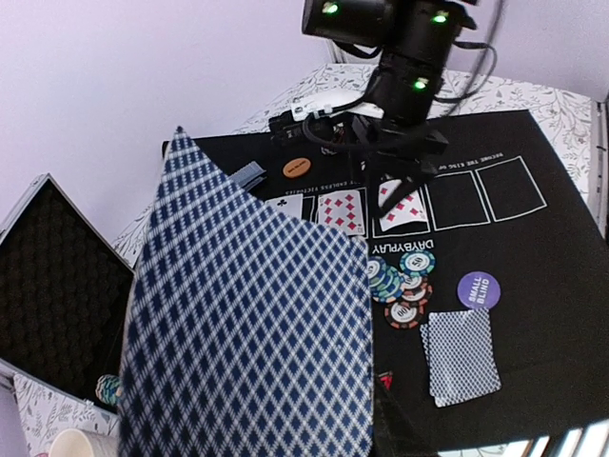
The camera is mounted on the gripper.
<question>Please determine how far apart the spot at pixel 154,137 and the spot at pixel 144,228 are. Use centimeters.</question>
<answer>They're about 18.6 centimeters apart.</answer>
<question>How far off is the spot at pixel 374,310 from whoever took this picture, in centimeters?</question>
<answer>It's 32.4 centimeters away.</answer>
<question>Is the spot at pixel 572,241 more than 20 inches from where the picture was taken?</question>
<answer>no</answer>
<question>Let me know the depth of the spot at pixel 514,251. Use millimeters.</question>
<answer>It's about 304 millimeters away.</answer>
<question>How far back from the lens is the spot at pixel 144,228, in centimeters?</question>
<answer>Around 58.0 centimeters.</answer>
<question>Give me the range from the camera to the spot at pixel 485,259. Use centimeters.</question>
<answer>31.4 centimeters.</answer>
